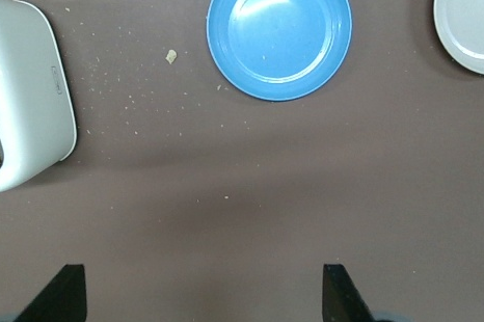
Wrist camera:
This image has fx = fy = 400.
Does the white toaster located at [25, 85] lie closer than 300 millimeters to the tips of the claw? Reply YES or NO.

NO.

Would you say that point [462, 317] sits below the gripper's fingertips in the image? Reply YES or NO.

YES.

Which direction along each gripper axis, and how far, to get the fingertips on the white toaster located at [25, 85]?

223 millimeters left, 76 millimeters up, 297 millimeters forward.

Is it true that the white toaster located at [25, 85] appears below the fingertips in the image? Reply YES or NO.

NO.

